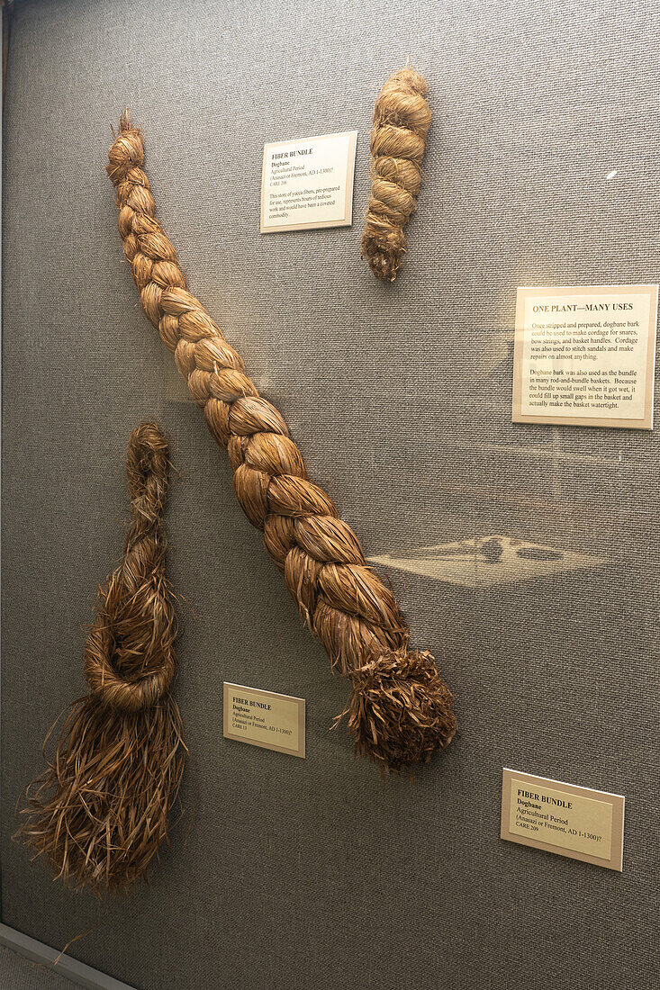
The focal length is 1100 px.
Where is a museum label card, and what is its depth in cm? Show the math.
Location: (586, 355)
Edges: (513, 409), (657, 302)
Span in the image = sqrt((657 - 513)**2 + (409 - 302)**2) = 179 px
Physical span ~ 14.8 cm
Depth = focal length * physical span / span in the image = 1100 * 14.8 / 179 = 90.9 cm
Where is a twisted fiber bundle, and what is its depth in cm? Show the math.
Location: (285, 499)
Edges: (112, 148), (424, 756)
Span in the image = sqrt((424 - 112)**2 + (756 - 148)**2) = 683 px
Physical span ~ 62.0 cm
Depth = focal length * physical span / span in the image = 1100 * 62.0 / 683 = 99.9 cm
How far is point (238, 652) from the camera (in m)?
1.094
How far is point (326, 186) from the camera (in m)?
1.016
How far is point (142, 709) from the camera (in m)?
1.122
